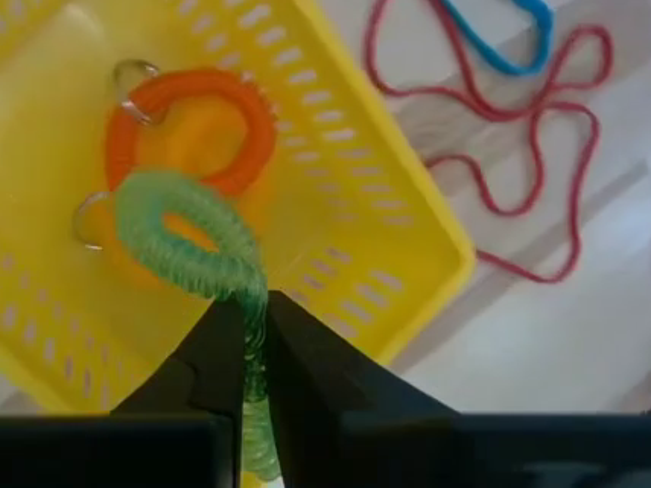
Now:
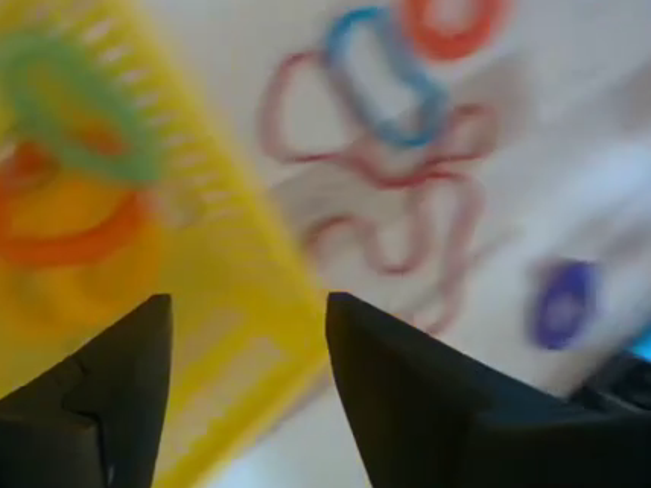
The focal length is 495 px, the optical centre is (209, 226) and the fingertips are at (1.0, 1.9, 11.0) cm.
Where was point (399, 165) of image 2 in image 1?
[508, 97]
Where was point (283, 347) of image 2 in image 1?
[408, 279]
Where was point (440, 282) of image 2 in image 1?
[559, 224]
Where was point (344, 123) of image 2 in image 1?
[449, 51]
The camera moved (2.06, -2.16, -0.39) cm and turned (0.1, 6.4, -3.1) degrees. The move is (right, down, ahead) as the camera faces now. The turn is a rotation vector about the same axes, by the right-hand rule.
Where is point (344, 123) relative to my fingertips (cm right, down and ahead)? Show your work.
Same point in image 1: (449, 51)
Lens distortion: small
Corrected for the turn = (449, 51) rotated by (-0.1, -6.4, 3.1) degrees = (392, 71)
Disparity in y = 71 - 123 = -52 px
Pixels from centre = 71 - 226 = -155 px
Depth = (focal length · move down - pixels from centre · move ahead) / disparity = (495 · (-2.16) - (-155) · (-0.39)) / (-52) = (-1069.2 - 60.45) / (-52) = -1129.65 / (-52) = 21.7 cm
Right of the camera = (x - centre x) · depth / focal length = (344 - 209) · 21.7 / 495 = 5.9 cm
Down from the camera = (y - centre y) · depth / focal length = (123 - 226) · 21.7 / 495 = -4.5 cm
Offset = (right, down, depth) - fingertips = (5.9, -4.5, 21.7) - (1.0, 1.9, 11.0) = (4.9, -6.4, 10.7) cm
Would closing now pinch that exact spot? no
